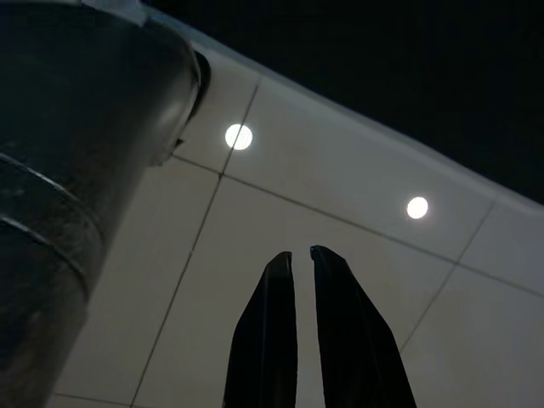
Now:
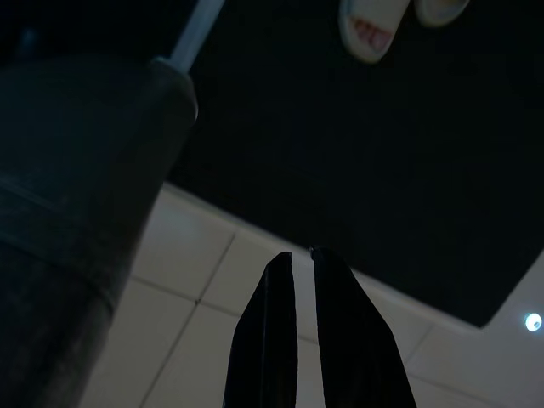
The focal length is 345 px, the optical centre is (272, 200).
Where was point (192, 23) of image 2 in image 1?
out of view
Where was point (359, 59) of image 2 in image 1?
out of view
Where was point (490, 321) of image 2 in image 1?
out of view
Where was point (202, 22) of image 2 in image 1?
out of view
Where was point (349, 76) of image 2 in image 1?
out of view
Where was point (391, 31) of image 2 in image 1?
out of view
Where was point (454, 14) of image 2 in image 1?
out of view
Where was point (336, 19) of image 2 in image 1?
out of view
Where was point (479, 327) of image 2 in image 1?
out of view
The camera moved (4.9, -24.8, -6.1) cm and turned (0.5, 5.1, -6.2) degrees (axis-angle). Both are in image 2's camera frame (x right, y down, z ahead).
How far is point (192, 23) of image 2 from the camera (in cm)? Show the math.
In image 1: out of view, so can't triangulate
Estimated depth ≈ 44.0 cm
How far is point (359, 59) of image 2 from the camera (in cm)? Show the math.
In image 1: out of view, so can't triangulate
Estimated depth ≈ 49.9 cm
